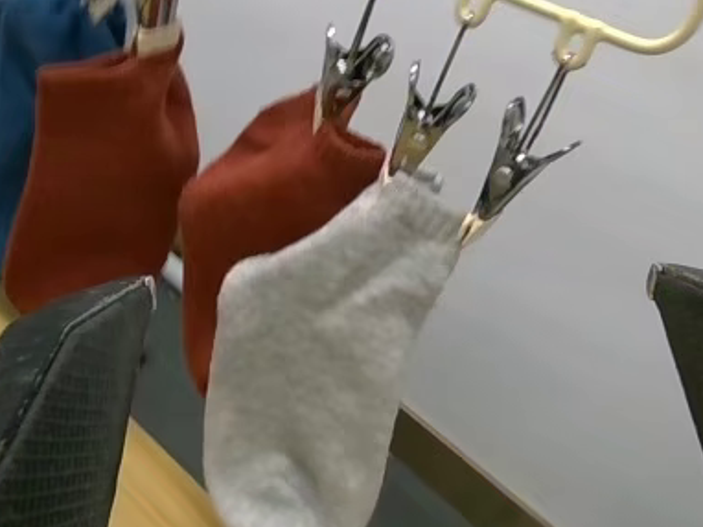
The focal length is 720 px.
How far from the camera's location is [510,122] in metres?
0.26

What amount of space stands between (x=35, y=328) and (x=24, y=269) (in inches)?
12.62

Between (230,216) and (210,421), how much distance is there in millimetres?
92

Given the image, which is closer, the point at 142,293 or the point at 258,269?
the point at 142,293

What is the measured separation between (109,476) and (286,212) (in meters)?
0.23

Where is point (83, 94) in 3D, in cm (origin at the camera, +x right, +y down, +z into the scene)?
(-12.4, -7.8, 32.5)

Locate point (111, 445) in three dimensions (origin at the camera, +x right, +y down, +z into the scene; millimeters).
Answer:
(-29, 22, 87)

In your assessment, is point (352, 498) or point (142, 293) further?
point (352, 498)

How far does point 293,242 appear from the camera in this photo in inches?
12.63

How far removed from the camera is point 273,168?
12.44 inches

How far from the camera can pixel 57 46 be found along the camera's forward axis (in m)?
0.34

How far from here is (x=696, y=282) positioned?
95 mm

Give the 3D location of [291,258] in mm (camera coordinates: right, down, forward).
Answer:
(-25, -2, 297)

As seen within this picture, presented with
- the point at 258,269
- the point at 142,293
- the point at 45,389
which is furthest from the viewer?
the point at 258,269

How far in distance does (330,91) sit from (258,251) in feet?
0.27

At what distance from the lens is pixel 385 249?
0.29 meters

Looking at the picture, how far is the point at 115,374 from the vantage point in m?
0.09

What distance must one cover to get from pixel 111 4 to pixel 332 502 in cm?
25.3

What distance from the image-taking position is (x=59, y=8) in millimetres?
331

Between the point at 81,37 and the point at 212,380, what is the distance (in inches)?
6.92

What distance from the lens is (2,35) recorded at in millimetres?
339

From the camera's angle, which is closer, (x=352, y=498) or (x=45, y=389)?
(x=45, y=389)

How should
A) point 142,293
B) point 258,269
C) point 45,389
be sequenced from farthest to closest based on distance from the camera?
point 258,269 → point 142,293 → point 45,389
